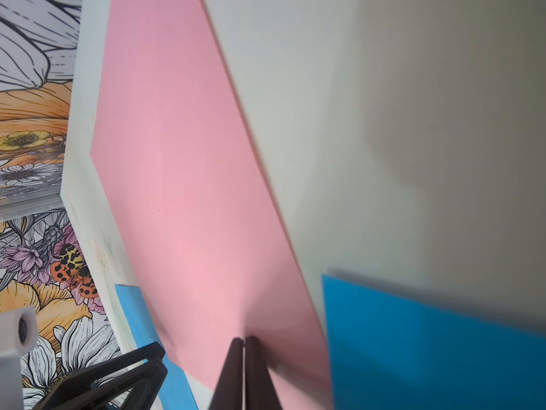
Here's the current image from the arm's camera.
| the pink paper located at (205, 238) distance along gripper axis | 2.3 cm |
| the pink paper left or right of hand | left |
